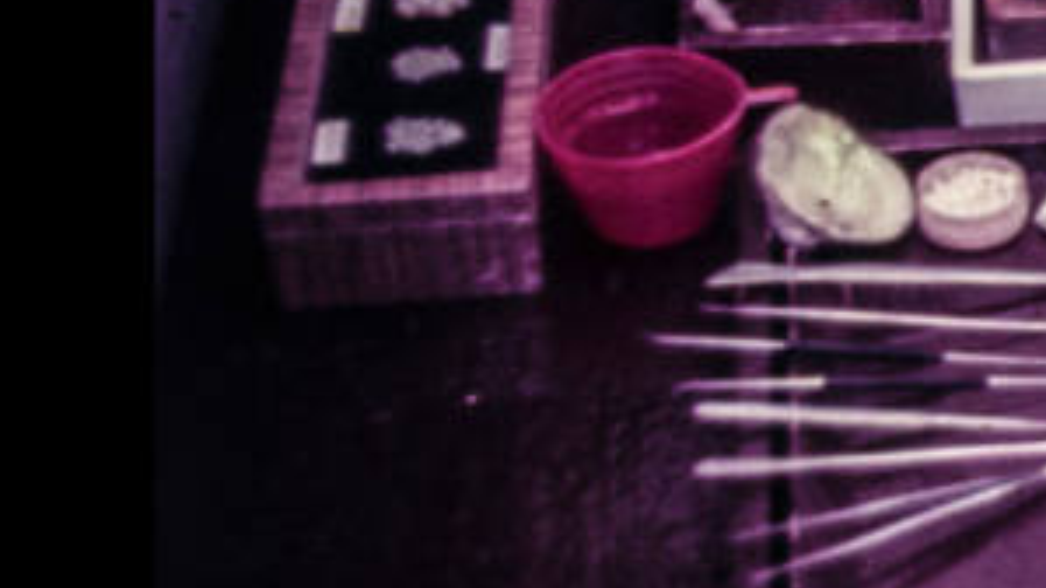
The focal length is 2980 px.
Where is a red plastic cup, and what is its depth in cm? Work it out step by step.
Position in the image: (648, 138)
Endpoints: (554, 169), (795, 92)
Apparent size = sqrt((795 - 554)^2 + (169 - 92)^2) = 253 px
Real size: about 11.6 cm
Distance = focal length * real size / apparent size = 2980 * 11.6 / 253 = 136.6 cm
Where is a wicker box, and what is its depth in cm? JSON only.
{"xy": [369, 82], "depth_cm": 137.8}
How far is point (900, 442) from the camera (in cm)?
126.2
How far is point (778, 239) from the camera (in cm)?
132.8
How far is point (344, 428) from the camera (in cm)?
130.7
